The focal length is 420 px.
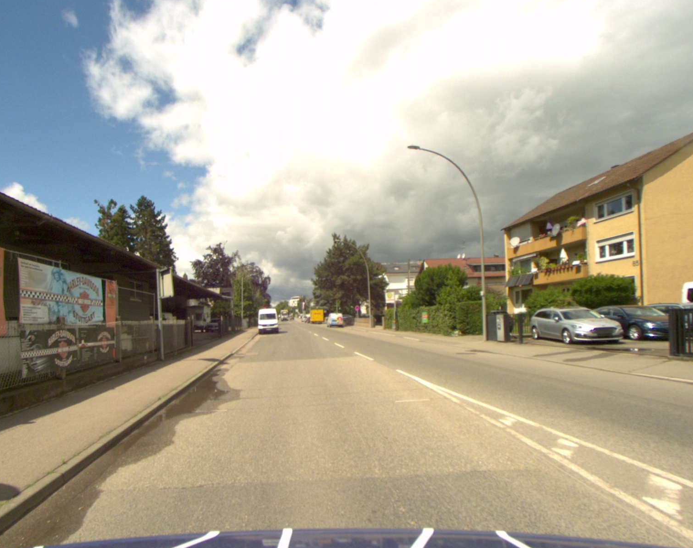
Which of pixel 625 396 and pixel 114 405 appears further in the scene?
pixel 625 396

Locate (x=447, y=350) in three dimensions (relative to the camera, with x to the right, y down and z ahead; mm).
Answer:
(4256, 3442, 18933)

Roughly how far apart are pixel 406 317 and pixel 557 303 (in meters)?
10.5

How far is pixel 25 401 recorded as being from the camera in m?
6.15

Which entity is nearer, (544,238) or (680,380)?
(680,380)

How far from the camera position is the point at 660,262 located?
2826 centimetres

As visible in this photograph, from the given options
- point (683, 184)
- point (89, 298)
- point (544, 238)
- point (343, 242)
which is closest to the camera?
point (89, 298)

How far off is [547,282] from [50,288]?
35988 mm

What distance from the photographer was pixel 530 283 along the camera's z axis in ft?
126

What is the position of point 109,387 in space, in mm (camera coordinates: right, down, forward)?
(-5652, 2661, 8920)

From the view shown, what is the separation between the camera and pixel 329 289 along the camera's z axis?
6062 cm

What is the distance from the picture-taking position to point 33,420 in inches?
230

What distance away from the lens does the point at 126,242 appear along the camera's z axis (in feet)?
206

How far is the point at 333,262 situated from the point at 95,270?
3814 cm

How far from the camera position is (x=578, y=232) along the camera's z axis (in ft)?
110

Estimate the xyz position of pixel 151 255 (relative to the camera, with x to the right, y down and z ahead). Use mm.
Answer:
(-31068, -2918, 62461)

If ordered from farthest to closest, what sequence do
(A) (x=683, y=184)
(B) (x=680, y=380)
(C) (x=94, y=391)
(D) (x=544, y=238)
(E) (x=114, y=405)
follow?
(D) (x=544, y=238), (A) (x=683, y=184), (B) (x=680, y=380), (C) (x=94, y=391), (E) (x=114, y=405)

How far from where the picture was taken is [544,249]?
1462 inches

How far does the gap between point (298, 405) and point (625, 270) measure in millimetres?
28860

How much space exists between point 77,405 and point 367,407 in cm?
544

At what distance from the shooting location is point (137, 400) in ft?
25.1

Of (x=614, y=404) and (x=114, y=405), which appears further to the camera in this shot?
(x=614, y=404)

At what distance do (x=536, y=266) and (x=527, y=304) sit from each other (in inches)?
178
